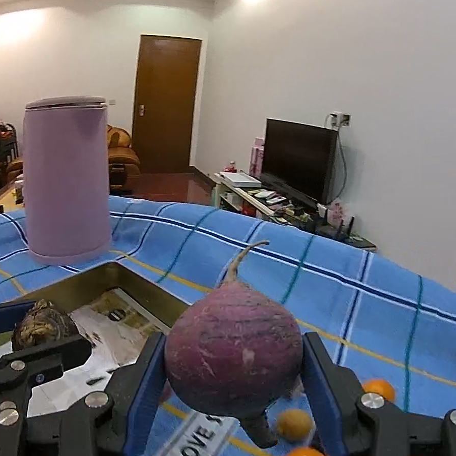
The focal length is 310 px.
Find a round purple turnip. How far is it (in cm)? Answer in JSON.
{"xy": [235, 347], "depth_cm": 9.0}
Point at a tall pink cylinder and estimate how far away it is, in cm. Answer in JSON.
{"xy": [65, 129], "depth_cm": 32.3}
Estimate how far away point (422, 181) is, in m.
1.227
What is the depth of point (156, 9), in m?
3.214
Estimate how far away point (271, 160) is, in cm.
217.0
